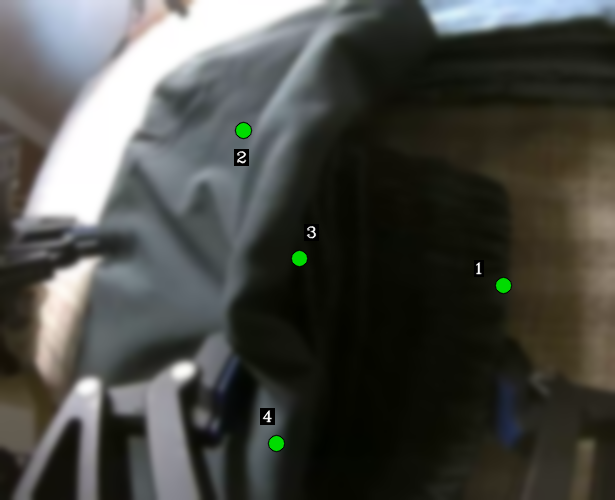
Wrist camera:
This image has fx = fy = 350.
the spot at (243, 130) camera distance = 0.141 metres.
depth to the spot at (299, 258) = 0.092 metres.
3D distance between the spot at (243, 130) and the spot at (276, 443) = 0.120 metres.
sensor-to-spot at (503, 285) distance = 0.089 metres.
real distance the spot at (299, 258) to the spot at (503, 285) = 0.060 metres.
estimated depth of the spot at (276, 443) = 0.076 metres.
